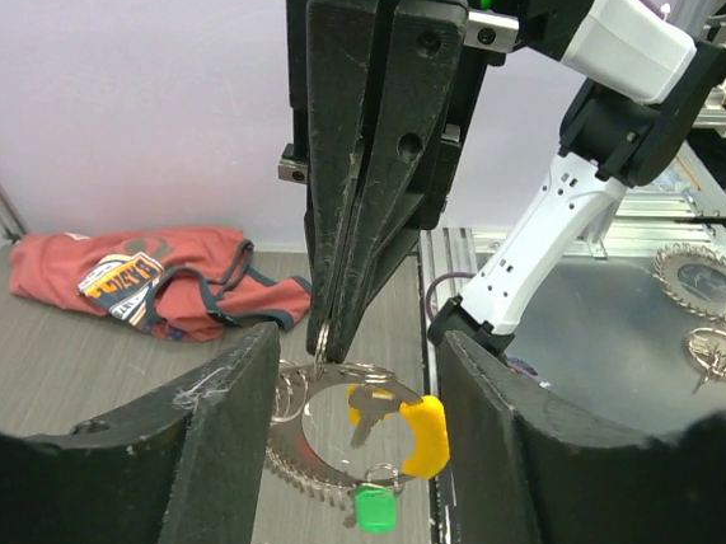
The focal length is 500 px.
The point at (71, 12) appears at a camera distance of 0.631 m.
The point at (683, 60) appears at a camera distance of 0.385 m.
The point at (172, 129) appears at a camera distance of 0.742 m.
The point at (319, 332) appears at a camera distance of 0.177 m.
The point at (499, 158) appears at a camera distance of 0.771 m.
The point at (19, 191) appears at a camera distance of 0.831 m.
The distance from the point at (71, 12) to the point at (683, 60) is 0.687 m.
